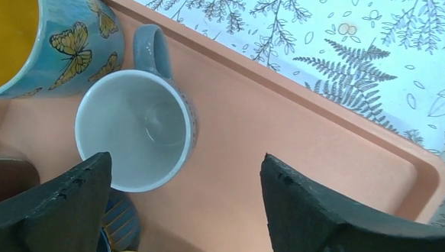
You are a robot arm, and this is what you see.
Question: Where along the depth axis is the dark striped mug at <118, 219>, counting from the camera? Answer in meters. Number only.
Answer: 0.233

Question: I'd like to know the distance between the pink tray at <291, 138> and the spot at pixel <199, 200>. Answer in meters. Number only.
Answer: 0.089

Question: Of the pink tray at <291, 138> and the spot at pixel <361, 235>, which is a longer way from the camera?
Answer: pink tray at <291, 138>

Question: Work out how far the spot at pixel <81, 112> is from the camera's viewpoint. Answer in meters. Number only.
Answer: 0.183

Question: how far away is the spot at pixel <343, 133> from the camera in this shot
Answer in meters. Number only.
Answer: 0.257

